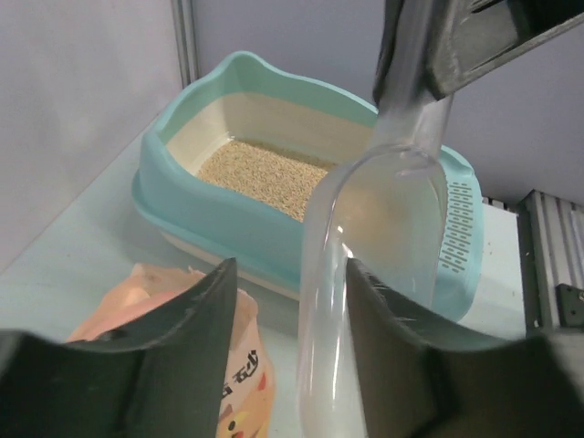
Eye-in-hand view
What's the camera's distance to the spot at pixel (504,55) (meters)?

0.138 meters.

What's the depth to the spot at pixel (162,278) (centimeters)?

28.0 centimeters.

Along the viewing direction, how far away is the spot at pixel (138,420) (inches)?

2.4 inches.

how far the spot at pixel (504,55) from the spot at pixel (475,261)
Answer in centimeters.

35.8 centimeters.

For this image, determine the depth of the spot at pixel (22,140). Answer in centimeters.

43.0 centimeters.

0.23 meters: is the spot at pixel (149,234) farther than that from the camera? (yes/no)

Yes.

